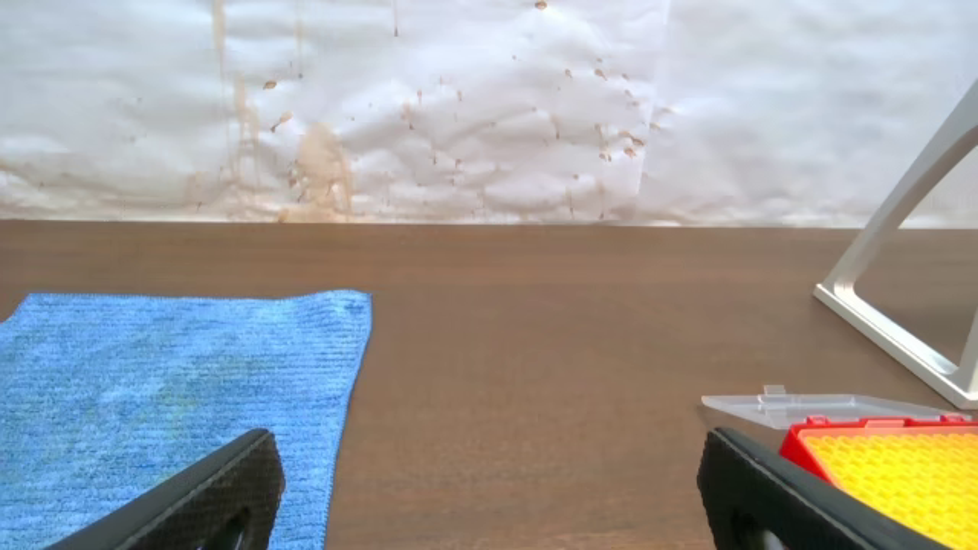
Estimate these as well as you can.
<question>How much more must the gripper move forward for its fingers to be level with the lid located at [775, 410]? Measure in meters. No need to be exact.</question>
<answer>0.21 meters</answer>
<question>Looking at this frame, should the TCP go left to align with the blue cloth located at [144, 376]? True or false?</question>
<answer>true</answer>
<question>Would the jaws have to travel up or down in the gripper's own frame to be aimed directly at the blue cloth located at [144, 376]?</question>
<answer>down</answer>
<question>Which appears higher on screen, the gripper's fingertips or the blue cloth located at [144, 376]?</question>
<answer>the blue cloth located at [144, 376]</answer>
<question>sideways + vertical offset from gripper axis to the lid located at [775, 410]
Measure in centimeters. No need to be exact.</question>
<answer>right 20 centimeters and down 17 centimeters</answer>
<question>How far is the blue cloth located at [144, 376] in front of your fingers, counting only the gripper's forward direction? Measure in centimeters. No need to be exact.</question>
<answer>20 centimeters</answer>
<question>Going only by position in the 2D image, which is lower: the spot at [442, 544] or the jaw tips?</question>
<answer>the spot at [442, 544]</answer>
